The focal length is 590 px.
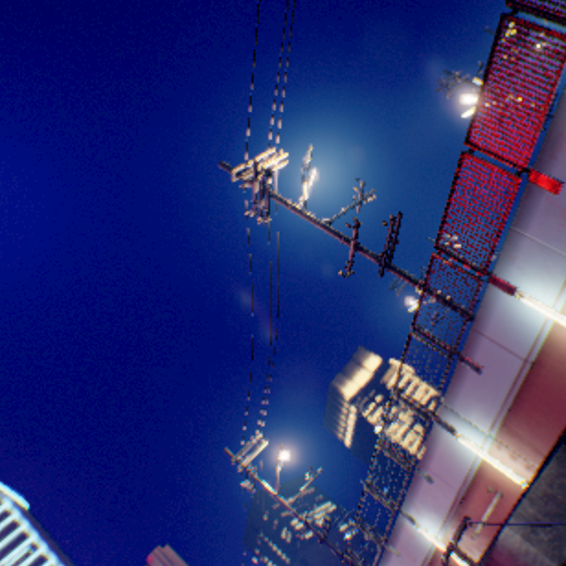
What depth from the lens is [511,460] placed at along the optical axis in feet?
45.4

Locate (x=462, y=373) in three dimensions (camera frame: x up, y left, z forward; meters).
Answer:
(-2.00, -4.17, 13.41)

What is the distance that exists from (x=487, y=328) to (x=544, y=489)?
20.8 ft

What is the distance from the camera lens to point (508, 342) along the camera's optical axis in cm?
1194

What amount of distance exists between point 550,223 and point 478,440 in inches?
257

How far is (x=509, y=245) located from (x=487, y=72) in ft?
10.8

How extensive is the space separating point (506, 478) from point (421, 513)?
166 inches

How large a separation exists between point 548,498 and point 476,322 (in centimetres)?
647

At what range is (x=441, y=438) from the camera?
1521cm

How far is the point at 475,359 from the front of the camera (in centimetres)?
1287

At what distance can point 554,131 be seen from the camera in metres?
8.86

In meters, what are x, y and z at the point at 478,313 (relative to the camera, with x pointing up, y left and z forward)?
(-0.57, -4.15, 12.07)

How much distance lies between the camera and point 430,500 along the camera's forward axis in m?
17.1

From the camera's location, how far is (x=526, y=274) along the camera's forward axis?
422 inches

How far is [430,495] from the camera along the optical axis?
55.6 feet

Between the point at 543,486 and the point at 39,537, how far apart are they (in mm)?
74285

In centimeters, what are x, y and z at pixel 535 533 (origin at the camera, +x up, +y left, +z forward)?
(-616, -640, 1489)

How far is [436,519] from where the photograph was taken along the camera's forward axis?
57.1 feet
